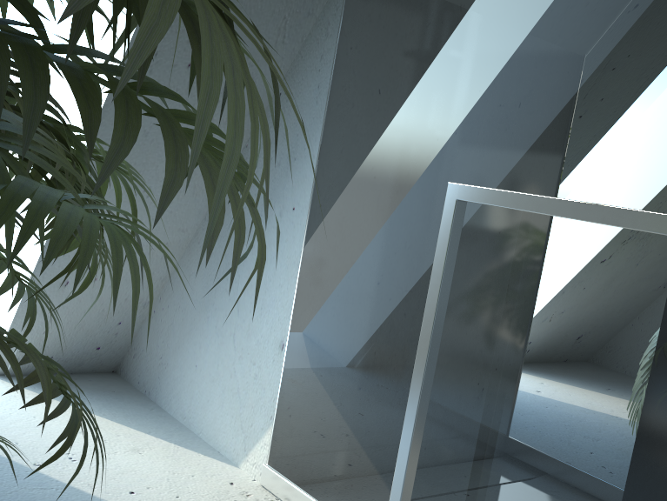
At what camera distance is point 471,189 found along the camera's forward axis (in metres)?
1.38

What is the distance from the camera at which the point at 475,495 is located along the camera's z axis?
1482 mm

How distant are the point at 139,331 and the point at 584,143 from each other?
181 centimetres

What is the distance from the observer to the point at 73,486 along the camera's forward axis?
185 cm

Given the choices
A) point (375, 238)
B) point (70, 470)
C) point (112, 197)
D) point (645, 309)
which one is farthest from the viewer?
point (112, 197)

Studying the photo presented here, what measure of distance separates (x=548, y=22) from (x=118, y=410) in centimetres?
173

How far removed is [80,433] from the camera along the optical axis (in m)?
2.19

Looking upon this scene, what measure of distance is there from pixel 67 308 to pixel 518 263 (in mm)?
1579

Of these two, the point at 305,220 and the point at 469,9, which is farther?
the point at 305,220

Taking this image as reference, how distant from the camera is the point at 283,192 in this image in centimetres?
207

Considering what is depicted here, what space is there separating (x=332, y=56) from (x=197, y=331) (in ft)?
3.11

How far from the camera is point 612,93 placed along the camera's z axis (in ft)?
4.33

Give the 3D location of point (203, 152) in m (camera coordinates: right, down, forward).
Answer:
(-0.07, -0.05, 0.41)

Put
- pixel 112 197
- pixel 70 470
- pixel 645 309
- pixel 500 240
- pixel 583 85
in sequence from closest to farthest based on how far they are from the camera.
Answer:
pixel 645 309 → pixel 583 85 → pixel 500 240 → pixel 70 470 → pixel 112 197

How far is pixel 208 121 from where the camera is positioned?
0.26m

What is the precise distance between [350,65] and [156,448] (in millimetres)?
1183

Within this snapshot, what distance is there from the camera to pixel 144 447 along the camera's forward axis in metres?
2.17

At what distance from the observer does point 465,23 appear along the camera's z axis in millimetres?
1599

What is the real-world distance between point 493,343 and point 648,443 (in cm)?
35

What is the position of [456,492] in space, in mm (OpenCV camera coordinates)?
(243, 480, 1520)

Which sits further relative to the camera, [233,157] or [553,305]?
[553,305]

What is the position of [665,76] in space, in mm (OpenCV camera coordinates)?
(535, -279, 1248)
